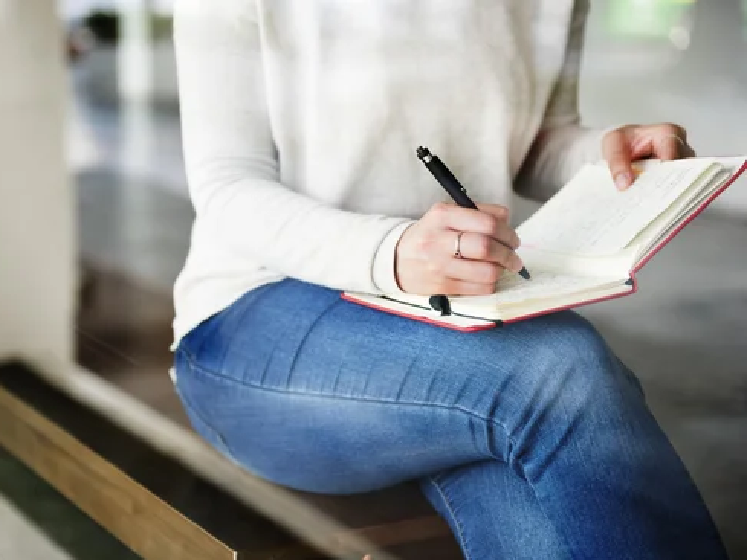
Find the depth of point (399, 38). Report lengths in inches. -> 44.1 in.
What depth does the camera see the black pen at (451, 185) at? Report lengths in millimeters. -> 1113 mm.
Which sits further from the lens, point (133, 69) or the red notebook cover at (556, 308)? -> Point (133, 69).
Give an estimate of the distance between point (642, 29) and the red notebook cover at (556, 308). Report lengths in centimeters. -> 17.9 cm.
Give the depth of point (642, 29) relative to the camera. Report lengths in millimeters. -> 1039 mm.
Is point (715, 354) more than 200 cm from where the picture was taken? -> No.
